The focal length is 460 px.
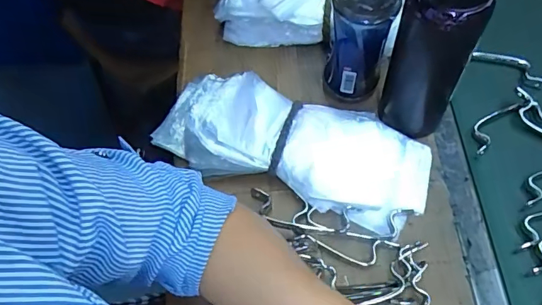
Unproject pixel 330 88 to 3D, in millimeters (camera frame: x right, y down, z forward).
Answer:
(77, -81, 576)

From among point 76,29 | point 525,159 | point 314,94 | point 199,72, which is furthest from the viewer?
point 76,29

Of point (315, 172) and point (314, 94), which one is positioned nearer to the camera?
point (315, 172)

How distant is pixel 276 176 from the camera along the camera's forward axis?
1.684ft

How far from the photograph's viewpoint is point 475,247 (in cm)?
48.0

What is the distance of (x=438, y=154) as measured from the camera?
545 mm

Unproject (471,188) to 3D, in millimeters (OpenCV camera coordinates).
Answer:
(231, 41, 513)

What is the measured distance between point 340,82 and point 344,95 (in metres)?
0.03

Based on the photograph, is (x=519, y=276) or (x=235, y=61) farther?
(x=235, y=61)

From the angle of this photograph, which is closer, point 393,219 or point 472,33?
point 472,33

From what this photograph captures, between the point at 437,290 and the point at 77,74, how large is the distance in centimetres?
129.4

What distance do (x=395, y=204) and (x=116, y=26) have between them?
58.4cm

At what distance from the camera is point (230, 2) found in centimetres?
60.8

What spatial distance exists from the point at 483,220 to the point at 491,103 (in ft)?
0.52

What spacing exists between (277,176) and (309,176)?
0.04 meters

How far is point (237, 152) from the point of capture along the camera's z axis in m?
0.52

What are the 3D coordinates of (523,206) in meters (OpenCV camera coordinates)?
(0.286, 0.061, 0.501)

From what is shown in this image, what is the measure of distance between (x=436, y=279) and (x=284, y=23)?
14.10 inches

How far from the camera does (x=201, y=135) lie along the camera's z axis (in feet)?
1.70

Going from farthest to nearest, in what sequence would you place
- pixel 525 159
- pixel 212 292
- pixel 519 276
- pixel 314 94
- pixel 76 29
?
pixel 76 29 > pixel 314 94 > pixel 525 159 > pixel 519 276 > pixel 212 292

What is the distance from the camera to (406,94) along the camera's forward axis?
1.684ft

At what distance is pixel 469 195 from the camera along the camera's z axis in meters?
0.51

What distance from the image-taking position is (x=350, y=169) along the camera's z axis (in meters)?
0.51
